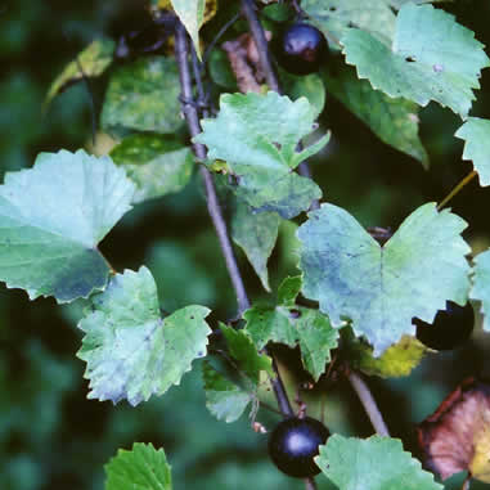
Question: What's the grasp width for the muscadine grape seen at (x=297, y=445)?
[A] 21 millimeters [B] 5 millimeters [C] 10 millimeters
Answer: A

